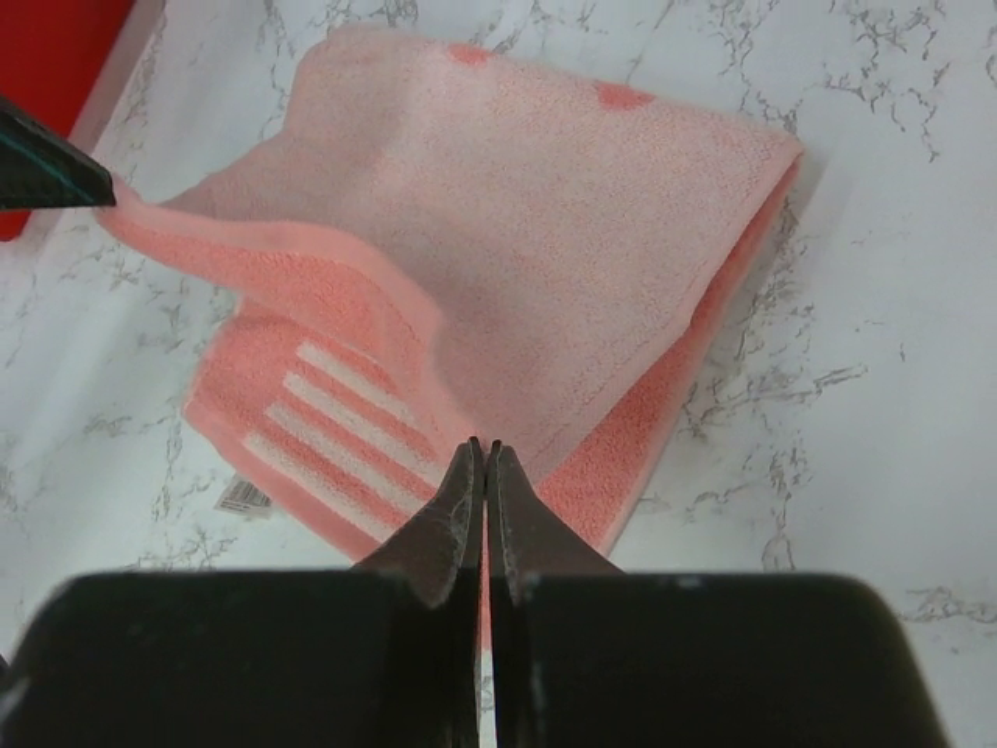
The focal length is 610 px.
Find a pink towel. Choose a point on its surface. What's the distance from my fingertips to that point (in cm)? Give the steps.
Where the fingertips would meet: at (487, 461), depth ≈ 14.9 cm
Pink towel: at (475, 242), depth ≈ 28.3 cm
Ahead = object depth − fingertip depth = 28.3 − 14.9 = 13.4 cm
Right of the fingertips ≈ -0.7 cm
Down from the fingertips ≈ -8.3 cm
Total distance = √(ahead² + right² + down²) = √(13.4² + (-0.7)² + (-8.3)²) = 15.8 cm
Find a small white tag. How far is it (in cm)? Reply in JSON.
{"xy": [243, 499], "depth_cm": 31.7}
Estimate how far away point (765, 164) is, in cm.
24.1
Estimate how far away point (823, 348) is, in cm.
23.1
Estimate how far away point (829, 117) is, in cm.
24.5
